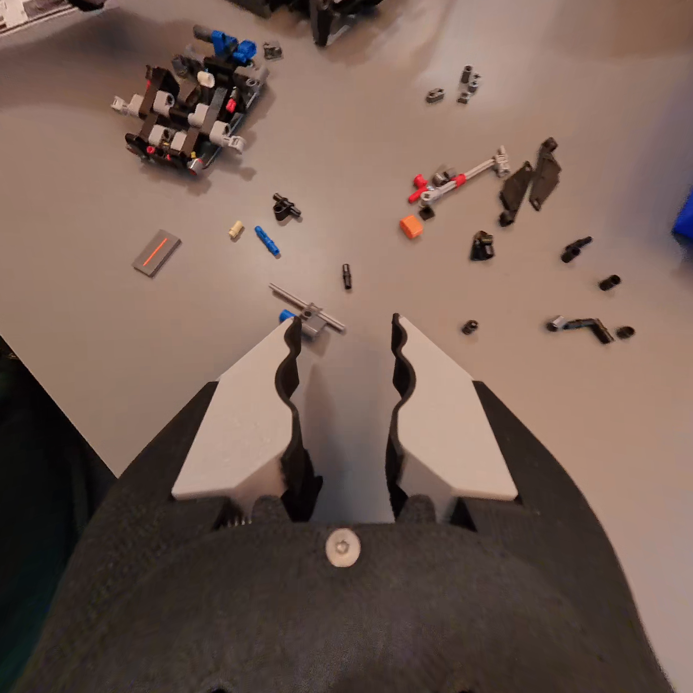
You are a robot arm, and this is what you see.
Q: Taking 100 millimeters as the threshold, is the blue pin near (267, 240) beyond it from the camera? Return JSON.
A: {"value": true}
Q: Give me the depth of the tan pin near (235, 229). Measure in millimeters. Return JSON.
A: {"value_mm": 197}
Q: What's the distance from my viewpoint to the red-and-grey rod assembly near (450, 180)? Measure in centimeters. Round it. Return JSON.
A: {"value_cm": 21}
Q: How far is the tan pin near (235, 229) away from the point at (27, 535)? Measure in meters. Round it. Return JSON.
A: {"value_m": 0.23}
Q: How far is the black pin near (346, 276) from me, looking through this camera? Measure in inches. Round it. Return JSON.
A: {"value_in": 7}
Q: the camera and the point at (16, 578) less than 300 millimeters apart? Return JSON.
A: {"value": true}
